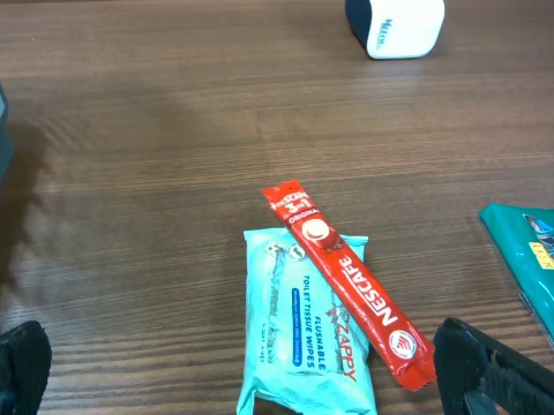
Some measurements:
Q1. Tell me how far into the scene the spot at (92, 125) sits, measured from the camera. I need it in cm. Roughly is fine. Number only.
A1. 34

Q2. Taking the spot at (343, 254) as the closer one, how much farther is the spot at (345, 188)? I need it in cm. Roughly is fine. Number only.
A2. 8

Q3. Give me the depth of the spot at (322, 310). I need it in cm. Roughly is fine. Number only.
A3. 22

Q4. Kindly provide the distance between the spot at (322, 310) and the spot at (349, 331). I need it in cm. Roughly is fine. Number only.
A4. 2

